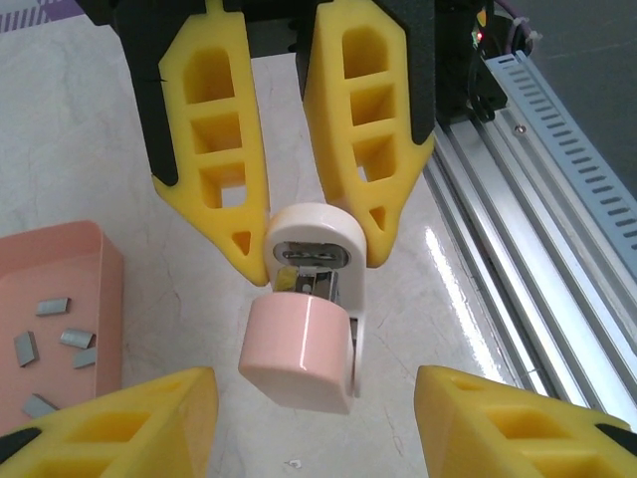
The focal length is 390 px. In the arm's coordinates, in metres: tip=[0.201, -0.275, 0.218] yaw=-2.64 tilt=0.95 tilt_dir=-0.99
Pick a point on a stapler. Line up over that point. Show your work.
Stapler: at (299, 349)
Going straight down, the gripper lands at: (316, 388)
Error right in the image: about -0.002 m
Error up in the image: about 0.005 m
Image right, in the arm's axes = (cos(yaw), sin(yaw)) = (cos(-2.64), sin(-2.64)) = (-0.877, -0.481)
Image up, in the arm's axes = (-sin(yaw), cos(yaw)) = (0.481, -0.877)
Move = error right * image right + error up * image up = -0.002 * (-0.877, -0.481) + 0.005 * (0.481, -0.877) = (0.004, -0.003) m
New position = tip + move = (0.201, -0.275) + (0.004, -0.003) = (0.205, -0.278) m
Length of the move = sqrt(0.004^2 + (-0.003)^2) = 0.005 m
Lined up before the move (within 0.02 m)? 0.005 < 0.02, so yes
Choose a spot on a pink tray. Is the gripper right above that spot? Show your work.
Pink tray: at (109, 310)
Going straight down, the gripper lands at: (316, 388)
Error right in the image: about -0.181 m
Error up in the image: about 0.082 m
Image right, in the arm's axes = (cos(yaw), sin(yaw)) = (cos(-2.64), sin(-2.64)) = (-0.877, -0.481)
Image up, in the arm's axes = (-sin(yaw), cos(yaw)) = (0.481, -0.877)
Move = error right * image right + error up * image up = -0.181 * (-0.877, -0.481) + 0.082 * (0.481, -0.877) = (0.198, 0.015) m
New position = tip + move = (0.201, -0.275) + (0.198, 0.015) = (0.399, -0.260) m
Length of the move = sqrt(0.198^2 + 0.015^2) = 0.199 m
Lined up (within 0.02 m)? 0.199 >= 0.02, so no
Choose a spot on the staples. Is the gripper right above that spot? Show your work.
Staples: at (76, 338)
Going straight down, the gripper lands at: (316, 388)
Error right in the image: about -0.216 m
Error up in the image: about 0.066 m
Image right, in the arm's axes = (cos(yaw), sin(yaw)) = (cos(-2.64), sin(-2.64)) = (-0.877, -0.481)
Image up, in the arm's axes = (-sin(yaw), cos(yaw)) = (0.481, -0.877)
Move = error right * image right + error up * image up = -0.216 * (-0.877, -0.481) + 0.066 * (0.481, -0.877) = (0.221, 0.046) m
New position = tip + move = (0.201, -0.275) + (0.221, 0.046) = (0.422, -0.229) m
Length of the move = sqrt(0.221^2 + 0.046^2) = 0.226 m
Lined up (within 0.02 m)? 0.226 >= 0.02, so no
